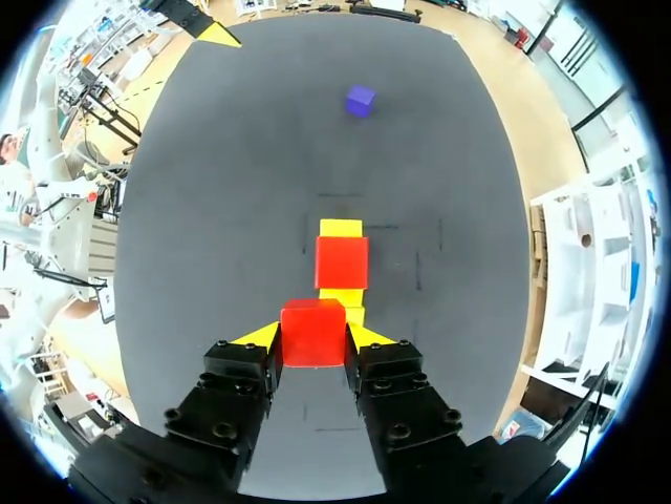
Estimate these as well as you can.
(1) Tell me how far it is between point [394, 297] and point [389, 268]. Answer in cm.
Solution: About 3.4 cm apart.
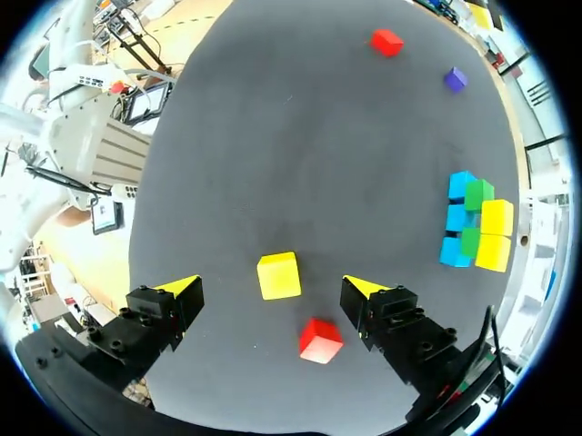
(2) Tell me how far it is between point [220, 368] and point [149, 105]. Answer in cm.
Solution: About 92.3 cm apart.
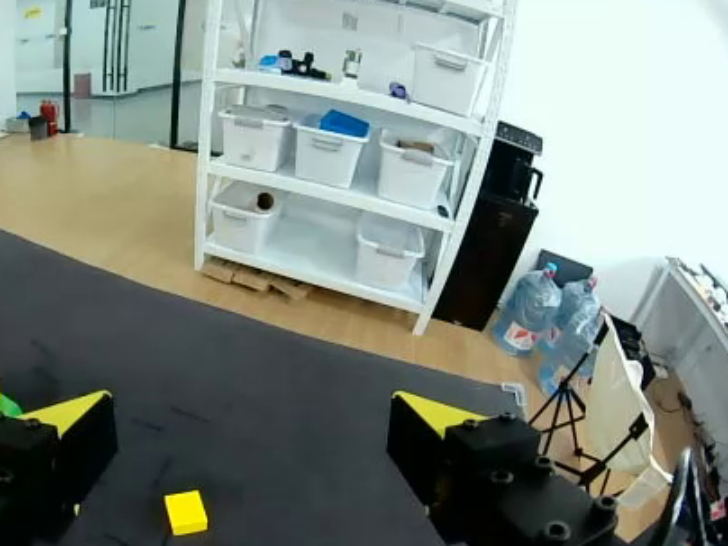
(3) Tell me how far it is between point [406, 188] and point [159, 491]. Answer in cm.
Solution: About 140.2 cm apart.
